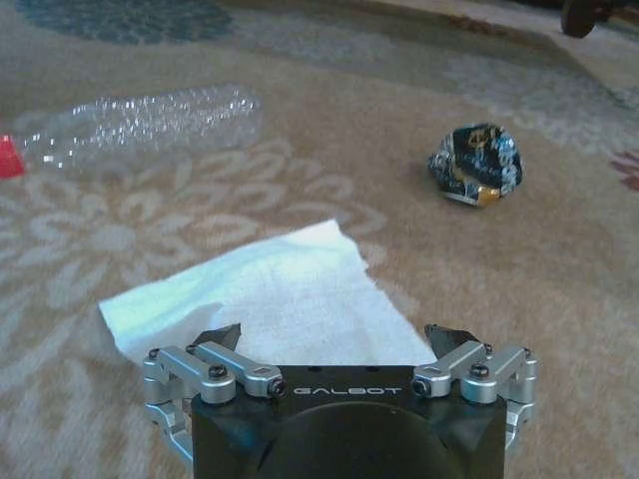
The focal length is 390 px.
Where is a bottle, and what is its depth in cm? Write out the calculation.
Pixel: (134, 132)
Edge pixels: (125, 98), (133, 168)
Apparent size = √((133 − 125)² + (168 − 98)²) = 70 px
True size ≈ 6.2 cm
Distance = focal length × true size / apparent size = 390 × 6.2 / 70 = 34.5 cm
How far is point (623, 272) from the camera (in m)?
0.35
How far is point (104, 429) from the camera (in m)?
0.20
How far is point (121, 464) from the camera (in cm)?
18.8
